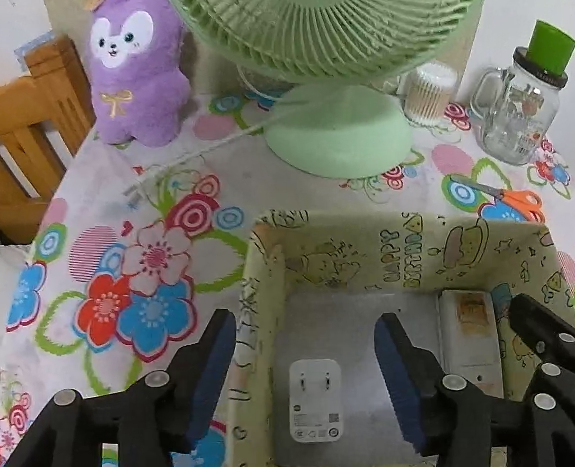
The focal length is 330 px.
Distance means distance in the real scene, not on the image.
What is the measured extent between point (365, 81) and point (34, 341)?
1.229ft

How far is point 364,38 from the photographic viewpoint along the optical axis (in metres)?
0.174

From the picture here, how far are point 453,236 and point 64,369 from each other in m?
0.321

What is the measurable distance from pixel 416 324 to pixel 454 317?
3.0 centimetres

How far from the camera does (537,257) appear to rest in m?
0.173

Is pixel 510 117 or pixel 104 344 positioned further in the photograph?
pixel 510 117

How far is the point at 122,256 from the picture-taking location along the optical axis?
0.923 ft

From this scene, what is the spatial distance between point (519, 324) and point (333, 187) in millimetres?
231

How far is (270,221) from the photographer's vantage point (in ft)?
0.581

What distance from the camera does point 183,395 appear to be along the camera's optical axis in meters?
0.073

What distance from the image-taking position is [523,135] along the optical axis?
11.76 inches

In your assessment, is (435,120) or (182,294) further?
(435,120)

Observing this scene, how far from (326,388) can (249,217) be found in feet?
0.598

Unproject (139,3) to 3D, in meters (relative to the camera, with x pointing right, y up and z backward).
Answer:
(-0.167, 0.252, -0.265)

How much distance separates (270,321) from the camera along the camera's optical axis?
0.183m

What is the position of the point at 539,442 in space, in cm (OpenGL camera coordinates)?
(5.6, -4.7, -4.5)

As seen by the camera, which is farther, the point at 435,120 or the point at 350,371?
the point at 435,120

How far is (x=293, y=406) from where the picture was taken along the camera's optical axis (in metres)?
0.154

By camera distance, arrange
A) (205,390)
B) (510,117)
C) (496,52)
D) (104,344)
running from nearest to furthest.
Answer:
(205,390)
(104,344)
(510,117)
(496,52)

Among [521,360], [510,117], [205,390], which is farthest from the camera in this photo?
[510,117]

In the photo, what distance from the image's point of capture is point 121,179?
13.31 inches

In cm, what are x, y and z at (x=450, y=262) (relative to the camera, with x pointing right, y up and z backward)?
(11.0, -2.0, -20.1)

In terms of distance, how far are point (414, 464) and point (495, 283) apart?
0.148 meters
